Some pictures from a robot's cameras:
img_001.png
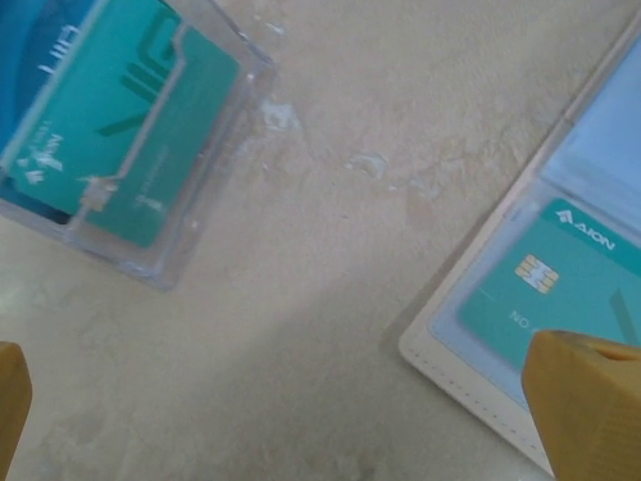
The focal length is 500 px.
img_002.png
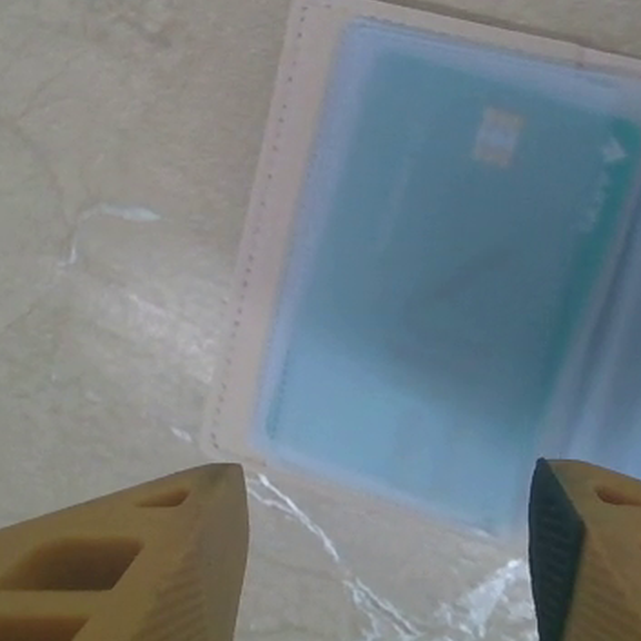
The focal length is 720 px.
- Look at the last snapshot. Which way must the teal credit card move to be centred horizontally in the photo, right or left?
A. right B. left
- B
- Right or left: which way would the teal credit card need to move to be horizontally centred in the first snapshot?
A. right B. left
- A
